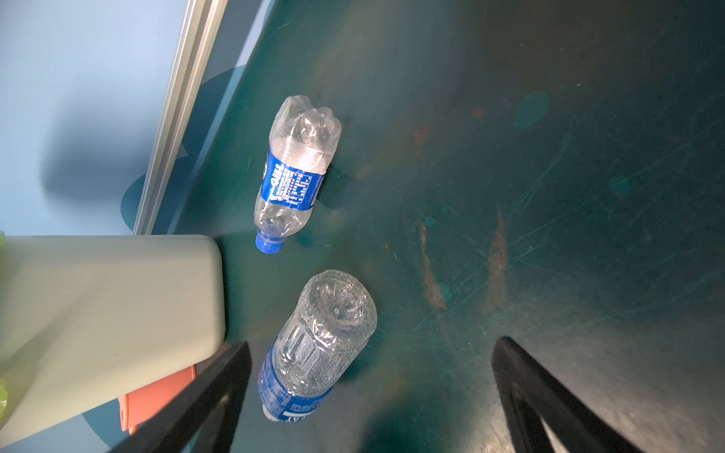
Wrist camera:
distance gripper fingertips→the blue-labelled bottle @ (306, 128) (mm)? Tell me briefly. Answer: Something like 167 millimeters.
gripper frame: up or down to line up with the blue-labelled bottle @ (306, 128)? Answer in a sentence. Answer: It's up.
